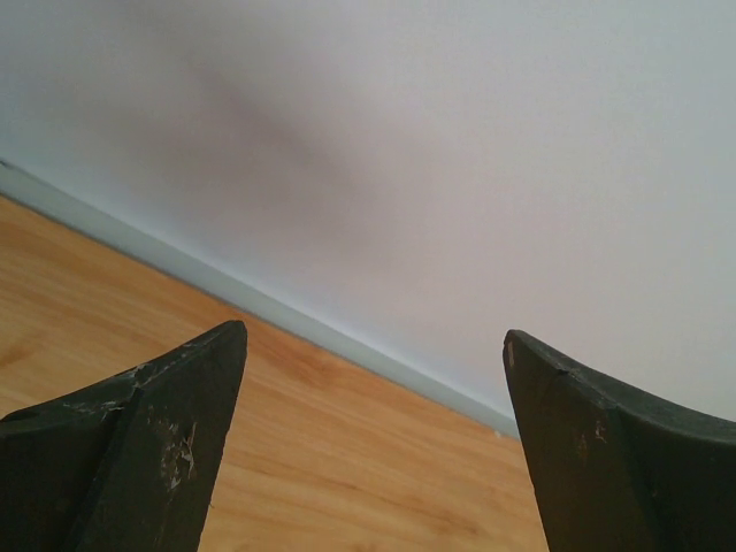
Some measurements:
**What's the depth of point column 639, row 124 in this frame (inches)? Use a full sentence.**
The camera is separated from point column 639, row 124 by 8.2in.

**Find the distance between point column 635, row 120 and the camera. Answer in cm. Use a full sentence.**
Point column 635, row 120 sits 20.5cm from the camera.

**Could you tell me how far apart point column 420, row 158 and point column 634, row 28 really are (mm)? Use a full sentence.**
A string stretched from point column 420, row 158 to point column 634, row 28 would measure 108mm.

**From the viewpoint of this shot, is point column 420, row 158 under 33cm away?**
yes

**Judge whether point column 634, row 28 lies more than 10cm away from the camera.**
yes

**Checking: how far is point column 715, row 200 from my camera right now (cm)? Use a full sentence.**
Looking through the camera, point column 715, row 200 is about 23.1cm away.

